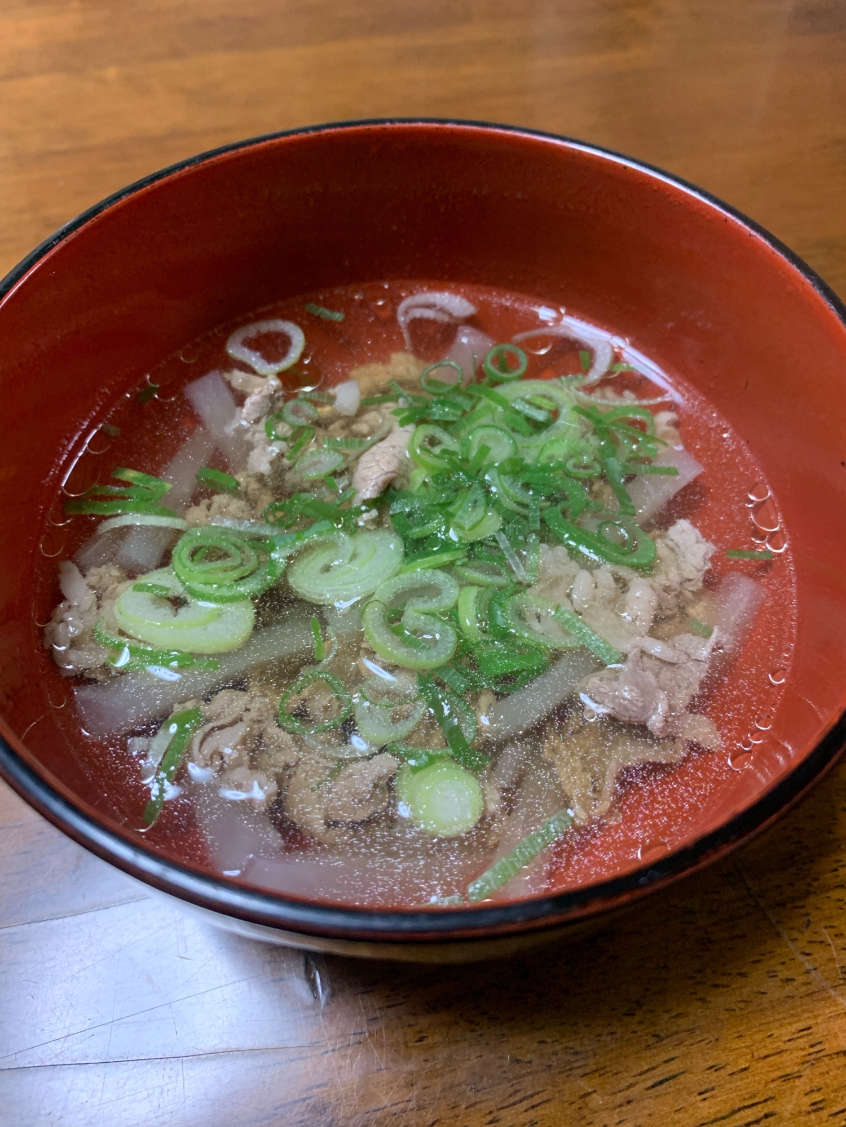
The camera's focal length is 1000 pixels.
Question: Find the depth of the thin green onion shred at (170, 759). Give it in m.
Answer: 0.123 meters

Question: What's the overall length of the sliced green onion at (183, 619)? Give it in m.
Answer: 0.018 meters

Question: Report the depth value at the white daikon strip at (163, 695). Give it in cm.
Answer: 12.7 centimeters

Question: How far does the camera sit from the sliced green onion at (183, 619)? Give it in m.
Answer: 0.131 meters

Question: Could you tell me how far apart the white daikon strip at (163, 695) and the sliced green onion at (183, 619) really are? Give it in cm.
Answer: 1.0 centimeters

